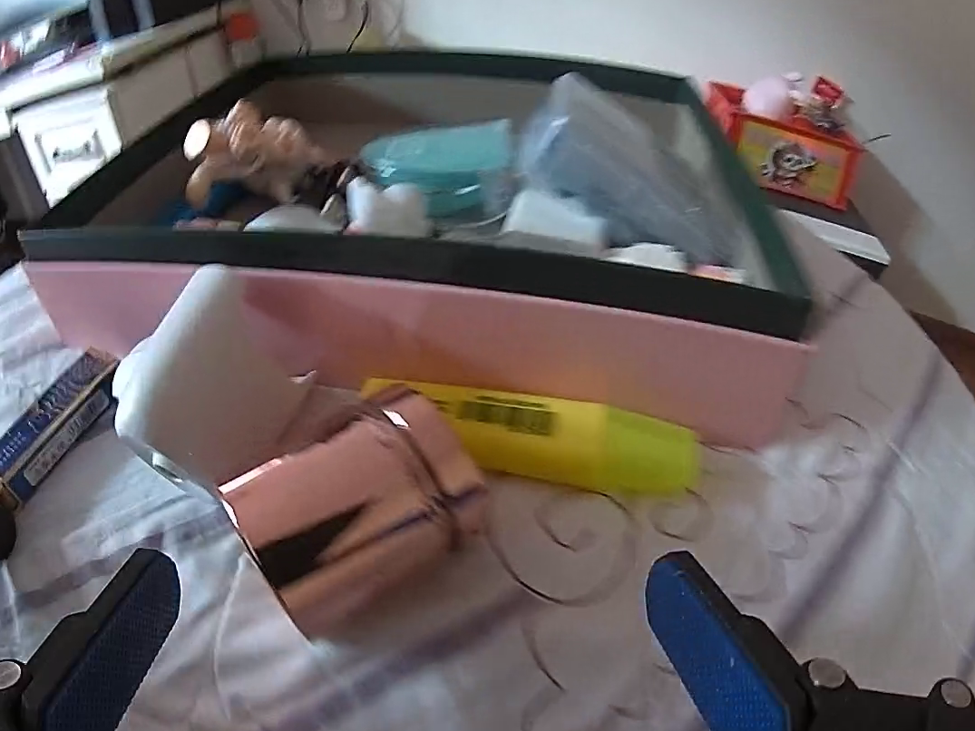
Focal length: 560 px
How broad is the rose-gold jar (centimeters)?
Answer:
About 5.2 cm
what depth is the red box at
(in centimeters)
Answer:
About 86.0 cm
